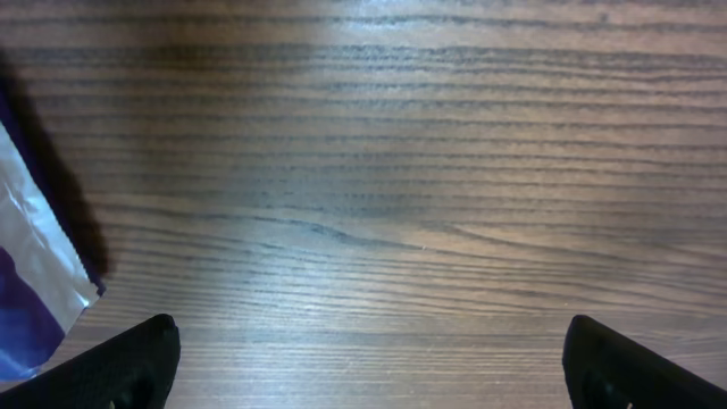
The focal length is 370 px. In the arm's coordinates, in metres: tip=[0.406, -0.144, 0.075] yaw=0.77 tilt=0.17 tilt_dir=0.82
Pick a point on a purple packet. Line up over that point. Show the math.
Purple packet: pixel (49, 289)
Going straight down, the gripper lands at: (332, 202)
Gap right in the image ~ -0.102 m
Gap up in the image ~ -0.010 m
Image right, in the arm's axes = (cos(yaw), sin(yaw)) = (cos(0.77), sin(0.77)) = (0.718, 0.696)
Image up, in the arm's axes = (-sin(yaw), cos(yaw)) = (-0.696, 0.718)
Move = gap right * image right + gap up * image up = -0.102 * (0.718, 0.696) + (-0.010) * (-0.696, 0.718) = (-0.066, -0.078) m
New position = tip + move = (0.406, -0.144) + (-0.066, -0.078) = (0.340, -0.222) m
Distance to move = sqrt((-0.066)**2 + (-0.078)**2) = 0.102 m
Lined up already (within 0.02 m)? 0.102 >= 0.02, so no
